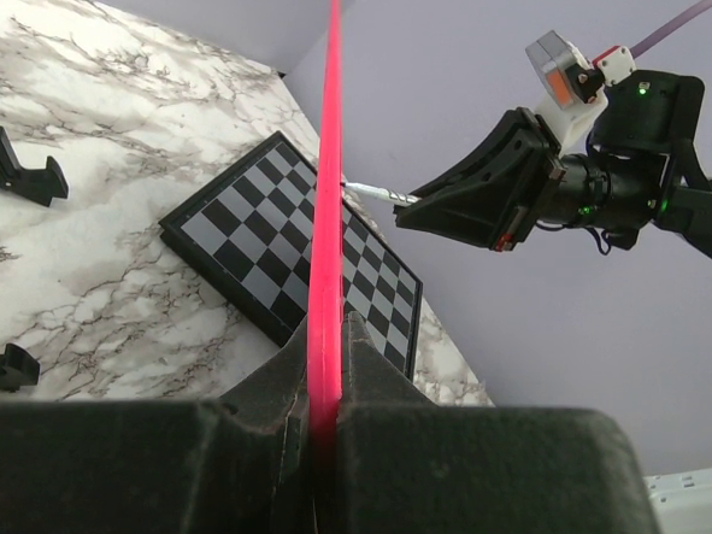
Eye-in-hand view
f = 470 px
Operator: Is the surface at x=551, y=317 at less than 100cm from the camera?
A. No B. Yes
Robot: B
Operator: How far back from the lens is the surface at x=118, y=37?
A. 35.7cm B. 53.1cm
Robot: B
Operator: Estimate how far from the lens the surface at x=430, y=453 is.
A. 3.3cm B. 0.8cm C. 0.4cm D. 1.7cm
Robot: A
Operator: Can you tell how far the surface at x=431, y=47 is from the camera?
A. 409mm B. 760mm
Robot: B
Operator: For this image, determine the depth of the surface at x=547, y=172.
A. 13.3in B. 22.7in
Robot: A
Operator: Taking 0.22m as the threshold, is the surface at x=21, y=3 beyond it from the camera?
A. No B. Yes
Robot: B
